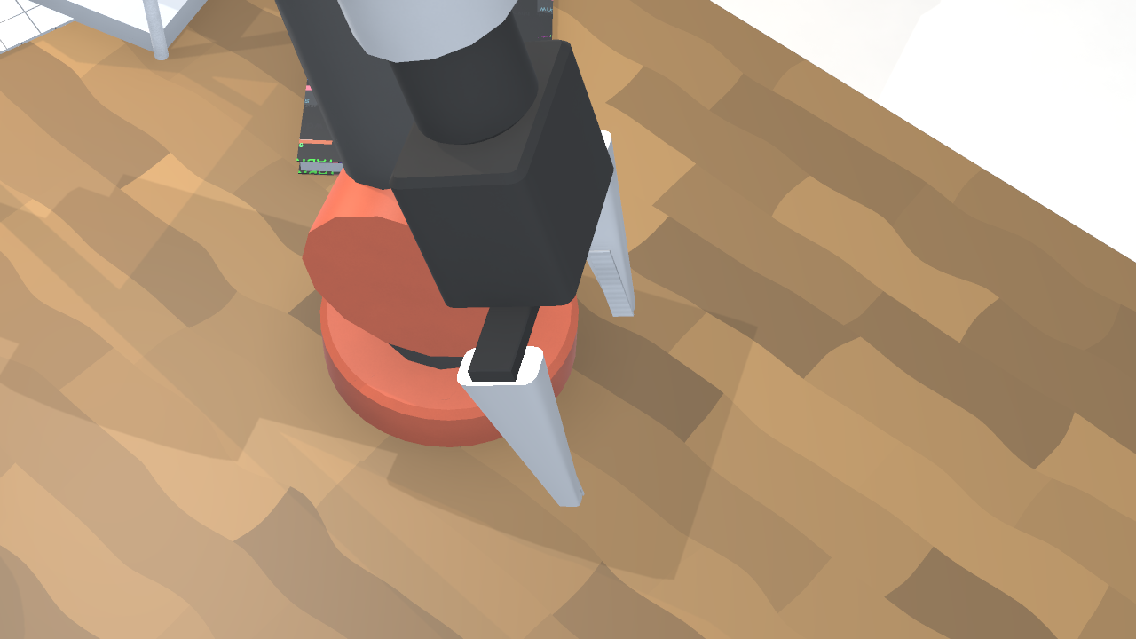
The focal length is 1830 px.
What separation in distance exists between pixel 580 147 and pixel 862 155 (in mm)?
534

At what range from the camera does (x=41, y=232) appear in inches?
41.05

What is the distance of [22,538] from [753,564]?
1.225 feet

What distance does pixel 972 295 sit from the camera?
3.418 feet

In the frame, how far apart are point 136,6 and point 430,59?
0.646 meters

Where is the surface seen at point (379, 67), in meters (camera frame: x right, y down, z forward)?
(-0.081, -0.108, 0.783)

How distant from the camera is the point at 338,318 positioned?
3.196 ft

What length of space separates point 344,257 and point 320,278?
0.089 ft

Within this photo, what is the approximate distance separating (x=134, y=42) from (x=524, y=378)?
629 millimetres

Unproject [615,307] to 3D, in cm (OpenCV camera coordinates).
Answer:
(1.8, -0.5, 69.9)

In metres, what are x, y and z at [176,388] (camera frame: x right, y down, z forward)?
(-0.211, 0.037, 0.986)

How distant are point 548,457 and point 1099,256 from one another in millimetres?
551

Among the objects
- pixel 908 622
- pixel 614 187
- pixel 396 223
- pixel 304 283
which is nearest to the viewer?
pixel 614 187

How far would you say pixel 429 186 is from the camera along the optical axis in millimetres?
559

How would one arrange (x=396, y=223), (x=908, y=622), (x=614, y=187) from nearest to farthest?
(x=614, y=187)
(x=396, y=223)
(x=908, y=622)

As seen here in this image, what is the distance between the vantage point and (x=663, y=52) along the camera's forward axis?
3.740 feet

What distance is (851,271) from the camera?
41.27 inches

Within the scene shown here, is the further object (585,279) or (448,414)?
(585,279)

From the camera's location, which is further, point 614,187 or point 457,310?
point 457,310

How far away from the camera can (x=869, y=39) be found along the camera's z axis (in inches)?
79.01

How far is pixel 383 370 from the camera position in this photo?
956 mm

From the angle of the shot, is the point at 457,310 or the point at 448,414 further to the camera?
the point at 448,414

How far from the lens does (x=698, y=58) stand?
3.735ft
